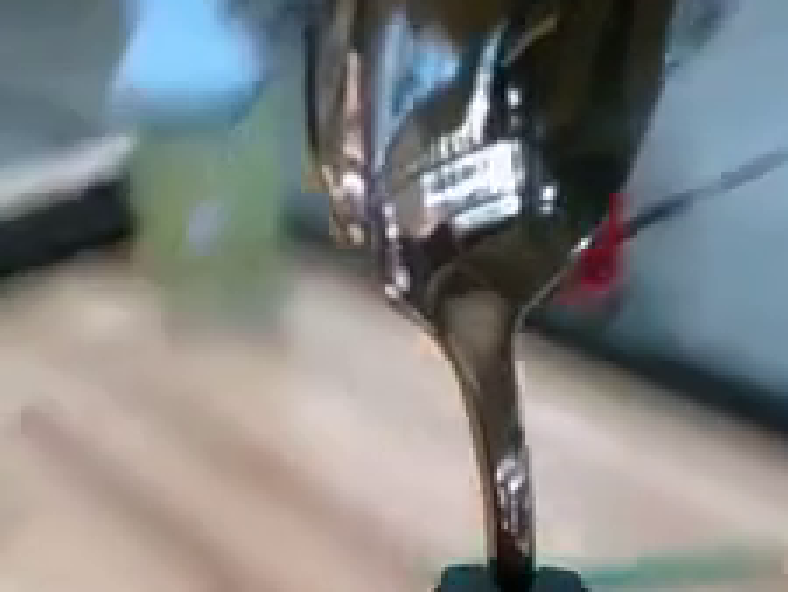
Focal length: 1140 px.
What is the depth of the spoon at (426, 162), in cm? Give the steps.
Physical span ≈ 2.9 cm
Opposite edges: (308, 144), (623, 193)
Span in the image = √((623 − 308)² + (193 − 144)²) = 319 px
Distance from the camera = focal length × physical span / span in the image = 1140 × 2.9 / 319 = 10.4 cm
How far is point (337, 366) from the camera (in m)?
0.542
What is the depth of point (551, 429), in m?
0.485
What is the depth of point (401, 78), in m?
0.099
